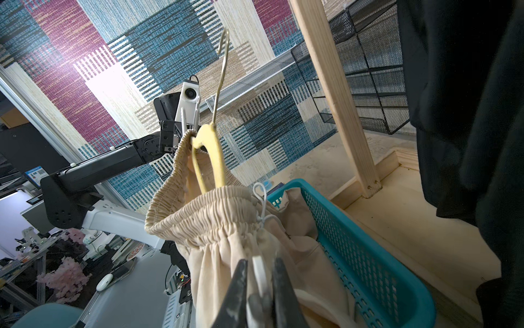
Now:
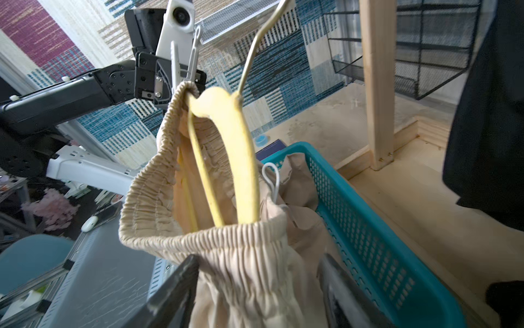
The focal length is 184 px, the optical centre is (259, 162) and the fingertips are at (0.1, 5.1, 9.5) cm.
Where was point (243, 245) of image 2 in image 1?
[216, 199]
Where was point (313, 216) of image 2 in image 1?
[311, 242]
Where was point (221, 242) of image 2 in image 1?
[204, 201]
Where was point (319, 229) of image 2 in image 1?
[316, 252]
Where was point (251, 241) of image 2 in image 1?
[220, 196]
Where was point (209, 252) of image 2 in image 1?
[198, 211]
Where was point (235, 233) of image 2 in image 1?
[212, 194]
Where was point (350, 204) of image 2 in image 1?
[339, 224]
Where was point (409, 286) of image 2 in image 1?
[394, 287]
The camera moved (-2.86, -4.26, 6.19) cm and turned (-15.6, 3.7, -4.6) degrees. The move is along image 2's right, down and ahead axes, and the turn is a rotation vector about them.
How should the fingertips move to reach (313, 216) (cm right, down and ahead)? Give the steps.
In image 1: (311, 242)
Lens distortion: small, but non-square pixels can throw off triangulation
Depth ≈ 33.6 cm
Right of the camera ≈ 9.9 cm
Down from the camera ≈ 9.2 cm
Offset = (right, down, depth) − fingertips = (9.9, 9.2, 33.6) − (0.1, 5.1, 9.5) = (9.8, 4.1, 24.1) cm
Between the fingers? no
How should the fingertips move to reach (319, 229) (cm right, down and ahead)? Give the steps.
In image 1: (316, 252)
Lens distortion: small
Without the rotation = (316, 252) rotated by (15.6, -3.7, 4.6) degrees = (294, 198)
Parallax in y = 198 − 229 = -31 px
Pixels from centre = 198 − 162 = 36 px
Depth = (focal length × move down − pixels from centre × move ahead) / parallax = (184 × (-4.26) − 36 × 6.19) / (-31) = (-783.84 − 222.84) / (-31) = -1006.68 / (-31) = 32.5 cm
Right of the camera ≈ 10.7 cm
Down from the camera ≈ 11.0 cm
Offset = (right, down, depth) − fingertips = (10.7, 11.0, 32.5) − (0.1, 5.1, 9.5) = (10.6, 5.9, 23.0) cm
Between the fingers? no
